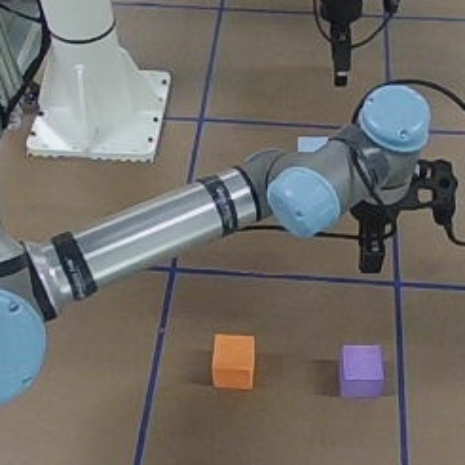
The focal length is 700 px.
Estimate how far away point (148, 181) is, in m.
1.37
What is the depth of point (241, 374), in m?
1.08
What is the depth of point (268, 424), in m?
1.08
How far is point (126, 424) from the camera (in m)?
1.08
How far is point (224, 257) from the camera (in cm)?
126.4
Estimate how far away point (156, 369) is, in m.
1.14
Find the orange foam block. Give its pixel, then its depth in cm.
(234, 355), 107.6 cm
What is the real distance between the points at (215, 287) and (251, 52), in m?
0.68
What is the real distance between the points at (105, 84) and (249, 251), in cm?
44.1
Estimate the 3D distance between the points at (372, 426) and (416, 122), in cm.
51.2
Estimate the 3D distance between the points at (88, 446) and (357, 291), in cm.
51.7
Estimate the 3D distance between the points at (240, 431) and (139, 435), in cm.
15.3
